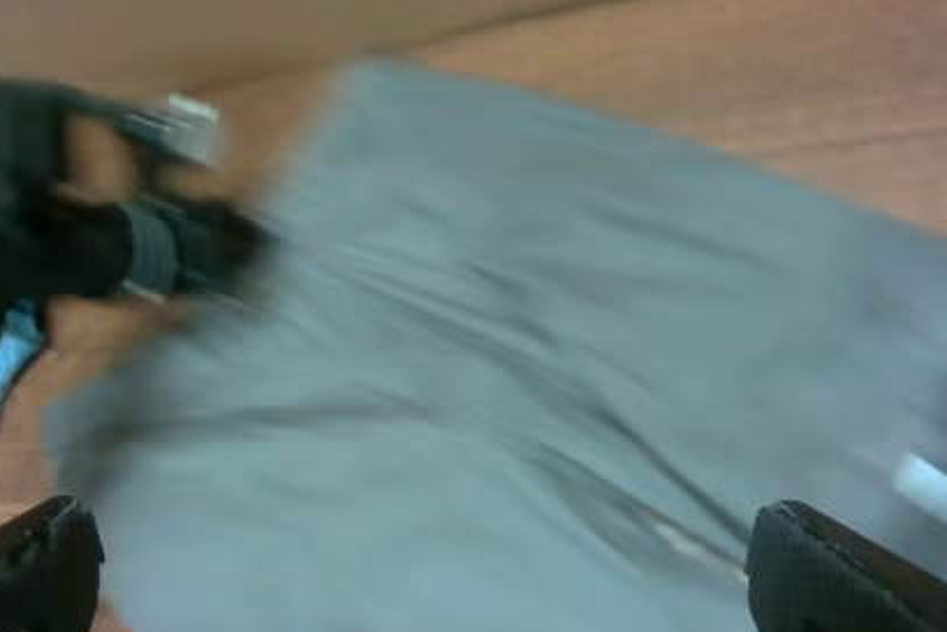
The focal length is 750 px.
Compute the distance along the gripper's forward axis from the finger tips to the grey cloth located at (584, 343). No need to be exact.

0.37 meters

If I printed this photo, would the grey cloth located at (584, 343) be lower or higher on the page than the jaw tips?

higher

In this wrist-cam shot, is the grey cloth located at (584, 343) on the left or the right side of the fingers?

right

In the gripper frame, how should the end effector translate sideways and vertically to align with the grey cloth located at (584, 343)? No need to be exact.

0.11 meters right, 0.19 meters down

